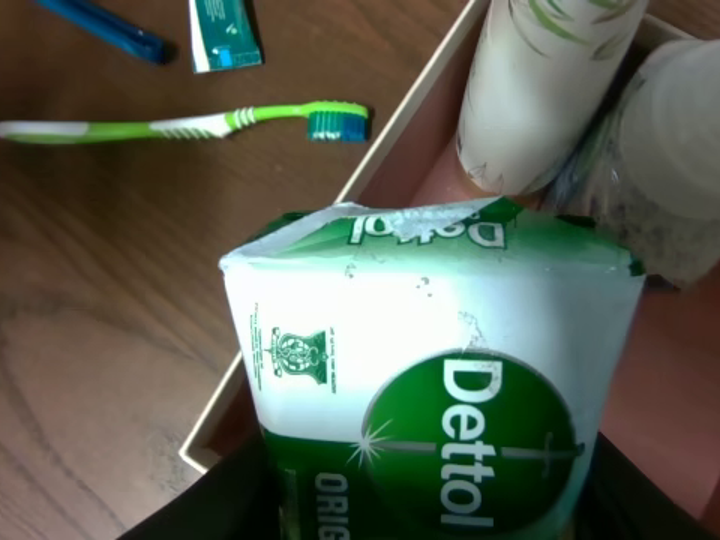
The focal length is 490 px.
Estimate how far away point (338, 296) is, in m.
0.06
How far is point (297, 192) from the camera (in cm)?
24.3
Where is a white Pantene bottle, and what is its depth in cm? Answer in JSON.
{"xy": [555, 42], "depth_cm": 10.4}
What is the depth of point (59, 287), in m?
0.23
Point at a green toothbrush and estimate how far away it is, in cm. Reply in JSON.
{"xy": [335, 117], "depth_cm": 24.0}
